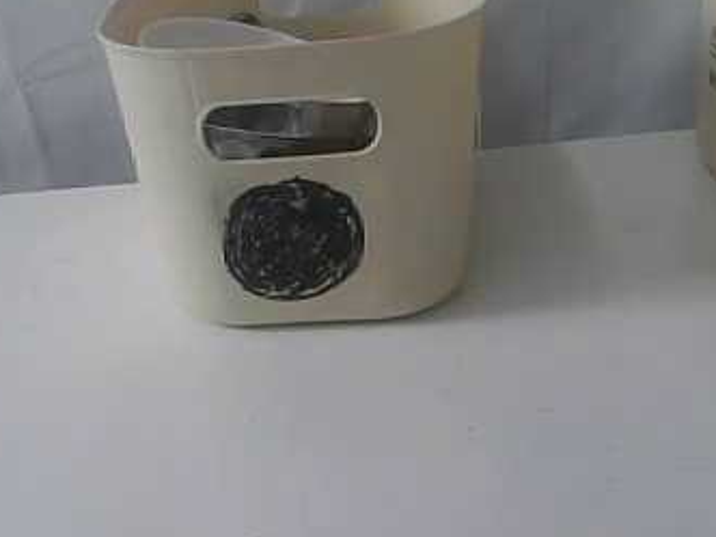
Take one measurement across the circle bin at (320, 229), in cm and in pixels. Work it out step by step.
Real span ≈ 15.7 cm
Edges: (127, 135), (476, 114)
Span in pixels = sqrt((476 - 127)^2 + (135 - 114)^2) = 350 px
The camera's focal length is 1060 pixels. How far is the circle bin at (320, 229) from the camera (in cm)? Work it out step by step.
Depth = focal length * real span / span in pixels = 1060 * 15.7 / 350 = 47.5 cm
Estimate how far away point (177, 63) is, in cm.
44.4
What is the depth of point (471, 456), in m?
0.427
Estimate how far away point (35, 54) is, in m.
0.740
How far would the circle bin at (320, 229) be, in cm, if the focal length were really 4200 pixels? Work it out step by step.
Depth = focal length * real span / span in pixels = 4200 * 15.7 / 350 = 188.4 cm
